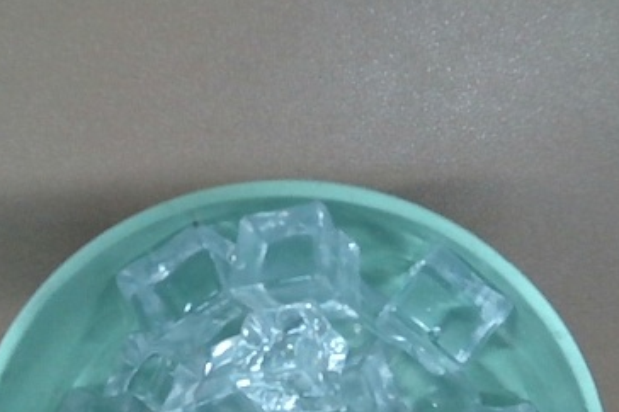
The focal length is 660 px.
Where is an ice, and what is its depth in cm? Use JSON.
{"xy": [442, 312], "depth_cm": 15.0}
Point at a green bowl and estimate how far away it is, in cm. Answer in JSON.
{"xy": [60, 343], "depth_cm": 14.3}
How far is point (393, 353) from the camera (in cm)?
15.5
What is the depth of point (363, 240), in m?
0.144
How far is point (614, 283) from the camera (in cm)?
18.6
